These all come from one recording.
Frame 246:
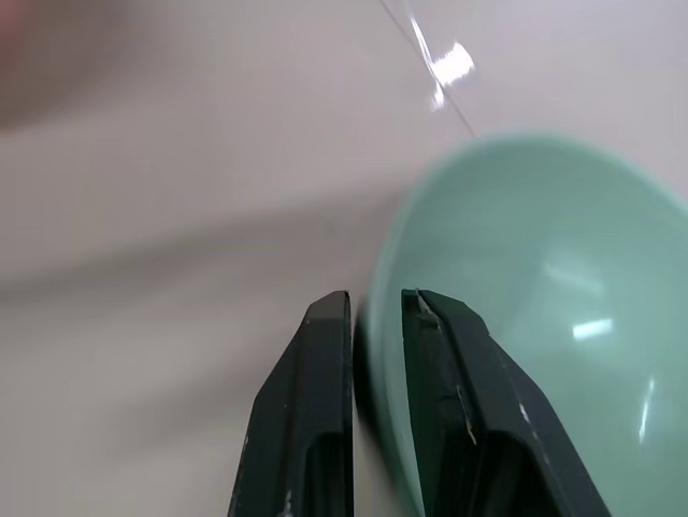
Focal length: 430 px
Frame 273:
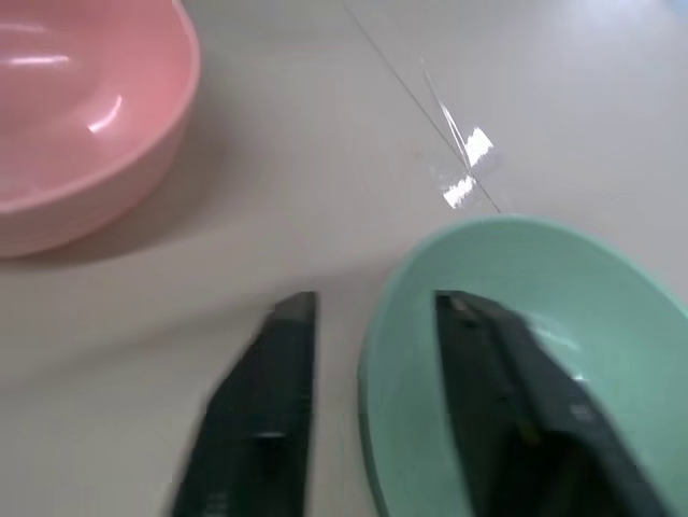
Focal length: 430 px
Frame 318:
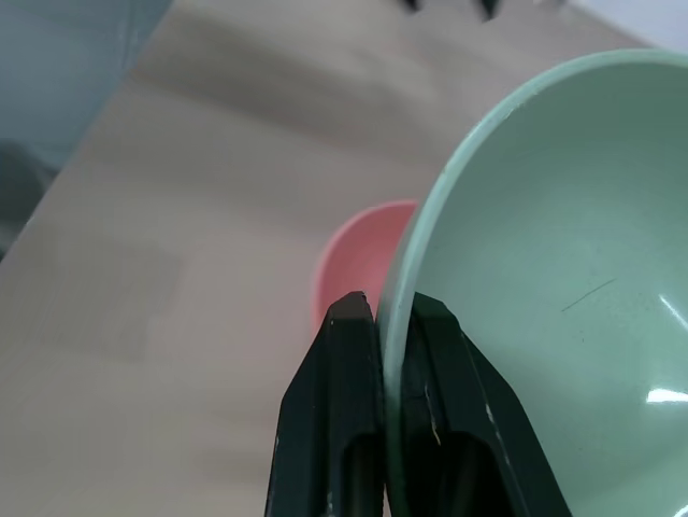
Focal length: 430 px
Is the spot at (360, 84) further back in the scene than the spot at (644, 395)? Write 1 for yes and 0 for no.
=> 1
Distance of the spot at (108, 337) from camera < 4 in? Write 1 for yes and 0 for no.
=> 0
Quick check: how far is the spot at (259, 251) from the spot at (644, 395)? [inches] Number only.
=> 7.2
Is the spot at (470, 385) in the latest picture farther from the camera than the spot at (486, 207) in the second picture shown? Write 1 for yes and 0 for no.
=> 0
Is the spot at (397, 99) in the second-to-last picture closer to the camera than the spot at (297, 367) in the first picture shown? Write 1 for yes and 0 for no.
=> 0
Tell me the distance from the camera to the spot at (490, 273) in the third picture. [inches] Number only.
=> 4.5
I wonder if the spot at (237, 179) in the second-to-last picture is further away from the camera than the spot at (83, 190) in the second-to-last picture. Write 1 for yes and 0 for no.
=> 1
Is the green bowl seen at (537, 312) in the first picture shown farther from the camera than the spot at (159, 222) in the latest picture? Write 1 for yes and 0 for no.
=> 0
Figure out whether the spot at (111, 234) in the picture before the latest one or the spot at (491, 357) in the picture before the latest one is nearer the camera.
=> spot at (491, 357) in the picture before the latest one
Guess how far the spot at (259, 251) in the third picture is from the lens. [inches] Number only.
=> 9.4
